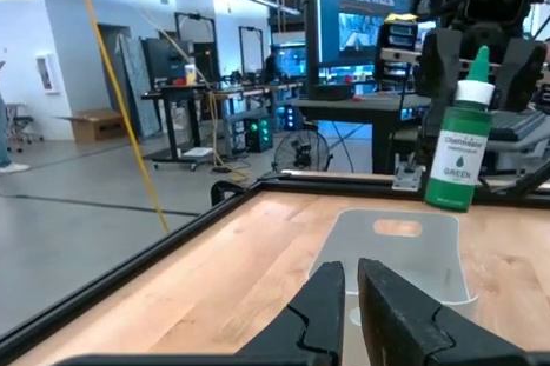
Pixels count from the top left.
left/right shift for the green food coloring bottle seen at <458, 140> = 96 mm to the right
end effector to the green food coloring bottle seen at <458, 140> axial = 178 mm
